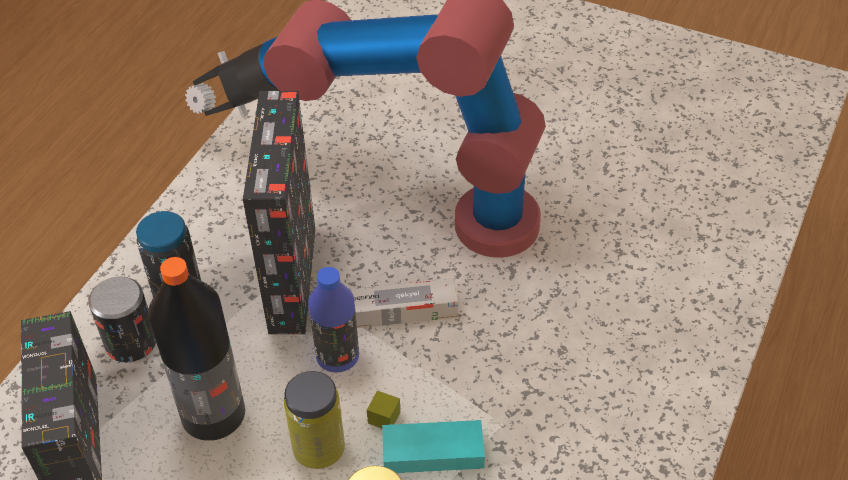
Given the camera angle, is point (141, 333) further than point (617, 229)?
No

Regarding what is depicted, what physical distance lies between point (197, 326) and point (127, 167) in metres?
1.646

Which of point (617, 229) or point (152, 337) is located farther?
point (617, 229)

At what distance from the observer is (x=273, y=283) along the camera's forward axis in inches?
62.80

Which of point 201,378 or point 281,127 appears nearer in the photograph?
point 201,378

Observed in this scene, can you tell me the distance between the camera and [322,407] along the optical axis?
56.76 inches

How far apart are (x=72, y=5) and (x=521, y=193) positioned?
6.928 feet

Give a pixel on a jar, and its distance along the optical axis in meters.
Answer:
(314,419), 1.449 meters

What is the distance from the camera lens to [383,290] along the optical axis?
1.686 m

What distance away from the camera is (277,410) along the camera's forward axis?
1.598 meters

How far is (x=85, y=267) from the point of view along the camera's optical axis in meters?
2.728

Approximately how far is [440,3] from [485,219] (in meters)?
0.602

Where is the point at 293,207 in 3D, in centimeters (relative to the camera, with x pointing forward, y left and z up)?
(155.0, 17.3, 4.3)

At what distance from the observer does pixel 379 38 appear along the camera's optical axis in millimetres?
1589

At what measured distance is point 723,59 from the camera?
81.57 inches

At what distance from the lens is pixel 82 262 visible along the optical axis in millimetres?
2738

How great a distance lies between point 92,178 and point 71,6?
2.372 ft

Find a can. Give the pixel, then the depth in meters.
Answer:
(122, 319), 1.580 meters

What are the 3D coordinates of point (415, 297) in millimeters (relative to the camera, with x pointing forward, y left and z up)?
(1676, 12, -83)
